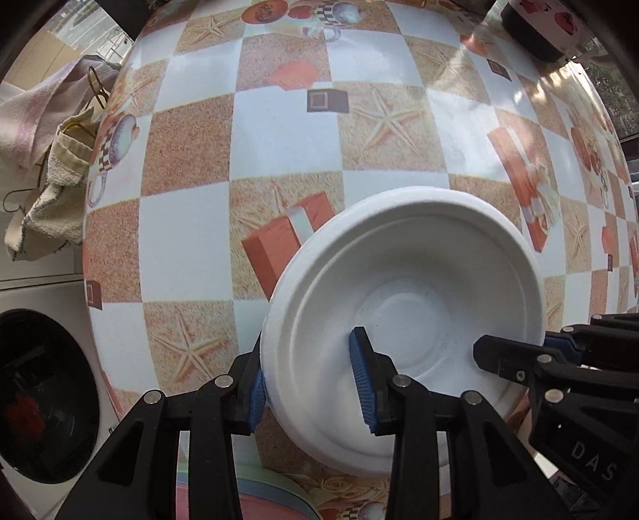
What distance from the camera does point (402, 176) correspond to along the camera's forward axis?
4.79 inches

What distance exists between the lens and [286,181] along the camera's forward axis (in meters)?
0.124

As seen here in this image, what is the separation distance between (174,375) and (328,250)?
0.417 feet

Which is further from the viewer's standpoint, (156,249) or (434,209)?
(156,249)

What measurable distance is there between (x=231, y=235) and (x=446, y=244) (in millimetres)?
107

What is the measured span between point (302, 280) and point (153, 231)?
4.05 inches

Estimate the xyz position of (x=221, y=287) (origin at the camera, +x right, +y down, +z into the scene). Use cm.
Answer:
(-5.0, 0.8, 12.7)

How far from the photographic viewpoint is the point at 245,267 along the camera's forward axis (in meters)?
0.126

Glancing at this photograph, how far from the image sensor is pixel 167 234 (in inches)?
4.90

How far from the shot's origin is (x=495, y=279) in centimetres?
9.6

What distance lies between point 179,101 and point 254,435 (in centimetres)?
23.1

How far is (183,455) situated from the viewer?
0.133 meters

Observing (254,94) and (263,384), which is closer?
(263,384)

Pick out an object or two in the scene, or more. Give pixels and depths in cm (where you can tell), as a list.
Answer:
- white foam bowl (403,303): 12.0 cm
- patterned tablecloth (279,132): 12.2 cm
- washing machine door (43,395)
- dark container (531,28)

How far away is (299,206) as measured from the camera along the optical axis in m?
0.124

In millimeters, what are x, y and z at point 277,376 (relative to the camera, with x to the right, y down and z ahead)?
(-13, 39, 85)

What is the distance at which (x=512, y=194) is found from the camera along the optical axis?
0.120m
